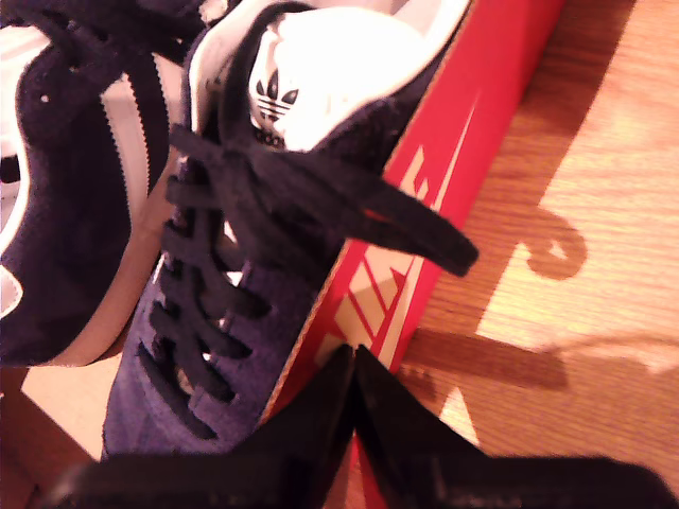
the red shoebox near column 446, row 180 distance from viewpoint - 14.9 centimeters
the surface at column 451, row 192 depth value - 15.8 centimeters
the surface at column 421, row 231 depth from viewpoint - 11.0 centimeters
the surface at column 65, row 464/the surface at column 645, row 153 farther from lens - the surface at column 65, row 464
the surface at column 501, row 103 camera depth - 17.0 centimeters
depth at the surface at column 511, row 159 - 19.0 centimeters
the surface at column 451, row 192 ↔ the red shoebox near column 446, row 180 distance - 1.0 centimeters
